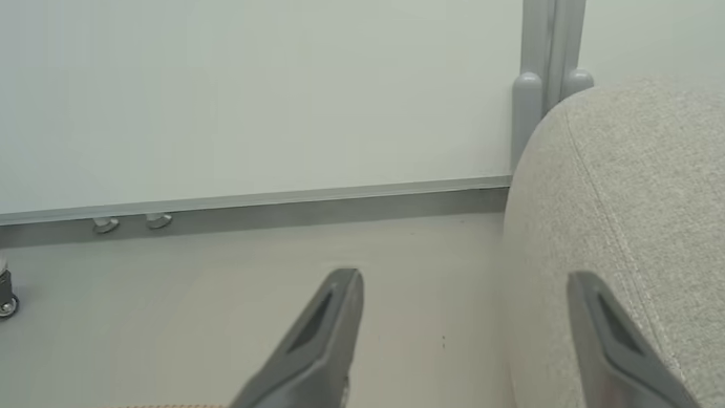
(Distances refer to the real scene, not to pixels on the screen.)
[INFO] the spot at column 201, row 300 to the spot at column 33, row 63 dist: 13.7 in
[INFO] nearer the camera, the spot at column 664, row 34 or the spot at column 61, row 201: the spot at column 664, row 34
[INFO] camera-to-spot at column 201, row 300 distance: 28.3 in
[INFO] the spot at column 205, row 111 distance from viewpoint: 27.8 in
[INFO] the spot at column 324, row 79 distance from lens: 26.3 in
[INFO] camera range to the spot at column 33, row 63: 26.8 in
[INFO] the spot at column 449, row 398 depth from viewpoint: 21.0 in
